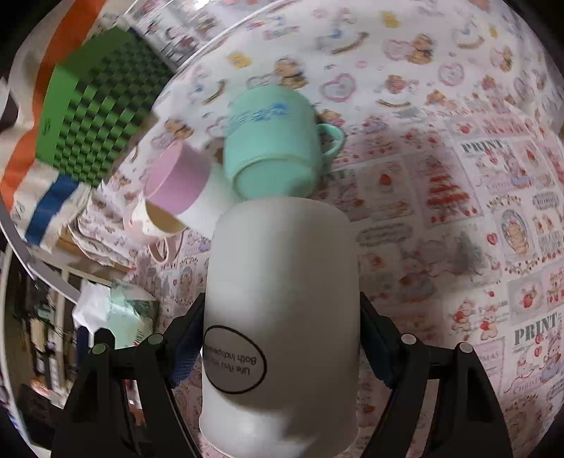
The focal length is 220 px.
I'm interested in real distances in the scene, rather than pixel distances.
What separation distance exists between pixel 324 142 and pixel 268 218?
161 millimetres

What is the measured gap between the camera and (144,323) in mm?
244

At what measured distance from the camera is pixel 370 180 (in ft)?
0.579

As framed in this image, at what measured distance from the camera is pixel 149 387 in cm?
4.7

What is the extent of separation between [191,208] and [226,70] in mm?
129

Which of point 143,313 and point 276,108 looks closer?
point 276,108

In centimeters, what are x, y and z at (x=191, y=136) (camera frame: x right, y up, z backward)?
(-10.3, 11.5, -21.3)

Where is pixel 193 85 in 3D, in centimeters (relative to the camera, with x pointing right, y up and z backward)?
(-8.2, 14.1, -15.2)

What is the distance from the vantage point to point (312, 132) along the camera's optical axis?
0.168 meters

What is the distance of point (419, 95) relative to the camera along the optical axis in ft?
0.521

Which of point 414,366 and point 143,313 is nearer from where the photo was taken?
point 414,366

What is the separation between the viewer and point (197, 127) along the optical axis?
20.3cm

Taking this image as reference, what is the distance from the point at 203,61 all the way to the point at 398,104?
7.81 inches

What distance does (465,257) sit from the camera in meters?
0.114

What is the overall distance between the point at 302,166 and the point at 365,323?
11.7 cm

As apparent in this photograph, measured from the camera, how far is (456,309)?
0.350 feet

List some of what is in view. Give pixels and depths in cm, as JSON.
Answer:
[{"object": "white cup", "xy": [282, 334], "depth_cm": 7.4}]
